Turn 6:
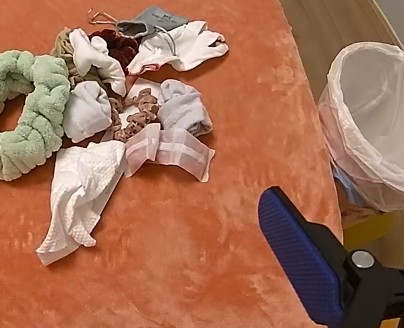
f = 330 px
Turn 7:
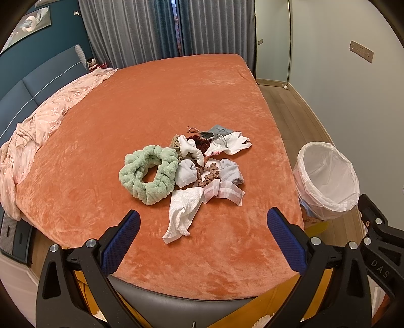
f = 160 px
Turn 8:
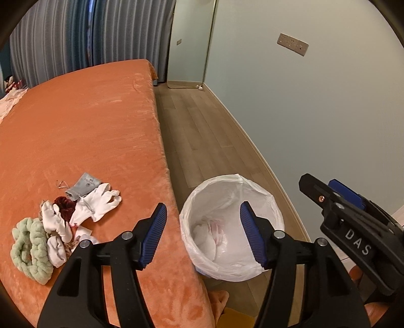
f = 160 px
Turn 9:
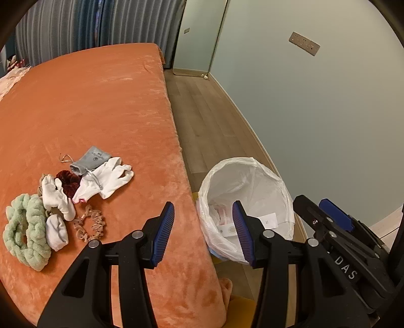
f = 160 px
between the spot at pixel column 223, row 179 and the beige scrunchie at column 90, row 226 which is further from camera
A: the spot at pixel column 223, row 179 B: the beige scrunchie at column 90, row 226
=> A
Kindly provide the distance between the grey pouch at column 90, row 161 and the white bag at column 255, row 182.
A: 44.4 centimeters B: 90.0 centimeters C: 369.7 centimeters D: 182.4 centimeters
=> A
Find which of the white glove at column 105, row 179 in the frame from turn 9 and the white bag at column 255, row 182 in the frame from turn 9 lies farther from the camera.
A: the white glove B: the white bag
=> B
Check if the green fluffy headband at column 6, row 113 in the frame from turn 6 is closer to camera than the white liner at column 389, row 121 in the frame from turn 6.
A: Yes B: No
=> A
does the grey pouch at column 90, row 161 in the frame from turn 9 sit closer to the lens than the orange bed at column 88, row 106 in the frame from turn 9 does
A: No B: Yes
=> B
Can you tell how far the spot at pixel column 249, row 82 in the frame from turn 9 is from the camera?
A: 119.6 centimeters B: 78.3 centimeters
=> A
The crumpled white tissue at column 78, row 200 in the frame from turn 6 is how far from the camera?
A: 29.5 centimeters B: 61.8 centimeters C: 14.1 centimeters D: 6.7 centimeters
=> A
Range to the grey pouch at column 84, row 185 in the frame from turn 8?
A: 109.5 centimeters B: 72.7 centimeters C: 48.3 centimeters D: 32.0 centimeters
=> D
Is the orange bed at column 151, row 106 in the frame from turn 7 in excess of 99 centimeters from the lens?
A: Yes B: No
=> B
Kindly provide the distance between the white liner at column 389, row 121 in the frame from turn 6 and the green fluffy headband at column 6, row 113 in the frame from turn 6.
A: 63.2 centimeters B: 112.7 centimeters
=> A
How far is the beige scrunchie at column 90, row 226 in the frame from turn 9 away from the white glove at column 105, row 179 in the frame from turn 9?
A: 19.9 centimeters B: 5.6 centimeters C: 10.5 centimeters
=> C
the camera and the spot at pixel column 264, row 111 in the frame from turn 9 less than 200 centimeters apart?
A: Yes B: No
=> A
